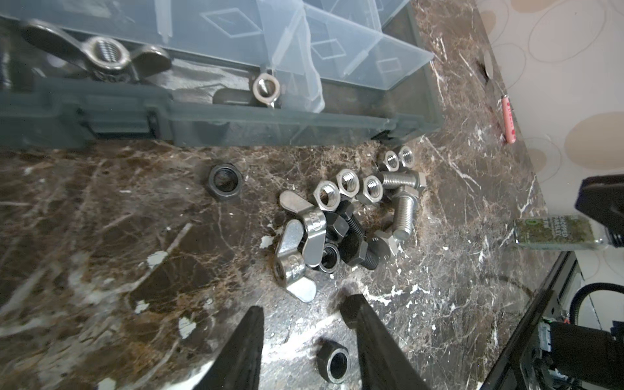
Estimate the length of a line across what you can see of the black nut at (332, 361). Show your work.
Physical size: about 2.4 cm
Edges: (316, 356), (348, 367)
Size in pixels = sqrt((348 - 316)^2 + (367 - 356)^2) = 34 px
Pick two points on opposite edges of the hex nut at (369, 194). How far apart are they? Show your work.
Physical size: about 2.7 cm
Edges: (366, 204), (376, 177)
Size in pixels = sqrt((376 - 366)^2 + (204 - 177)^2) = 29 px
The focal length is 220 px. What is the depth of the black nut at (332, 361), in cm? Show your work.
Distance from the camera = focal length * physical size / size in pixels = 220 * 2.4 / 34 = 15.5 cm
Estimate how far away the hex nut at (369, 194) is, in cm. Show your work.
Distance from the camera = focal length * physical size / size in pixels = 220 * 2.7 / 29 = 20.5 cm
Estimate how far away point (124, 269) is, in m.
0.115
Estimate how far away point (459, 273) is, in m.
0.262
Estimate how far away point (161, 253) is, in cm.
12.4
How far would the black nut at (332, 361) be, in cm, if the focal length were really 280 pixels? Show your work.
Distance from the camera = focal length * physical size / size in pixels = 280 * 2.4 / 34 = 19.8 cm
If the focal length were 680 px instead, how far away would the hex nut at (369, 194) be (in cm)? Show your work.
Distance from the camera = focal length * physical size / size in pixels = 680 * 2.7 / 29 = 63.3 cm
